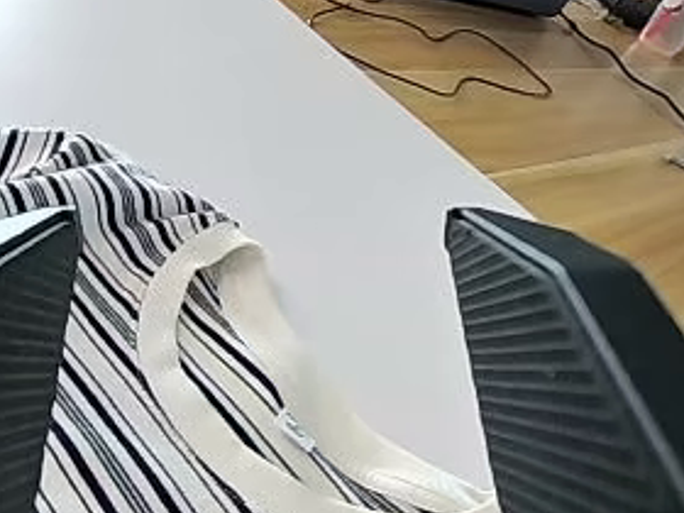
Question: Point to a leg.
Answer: Not in this picture

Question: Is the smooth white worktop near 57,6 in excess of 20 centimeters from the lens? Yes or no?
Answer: Yes

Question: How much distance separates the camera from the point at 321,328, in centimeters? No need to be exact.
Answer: 32

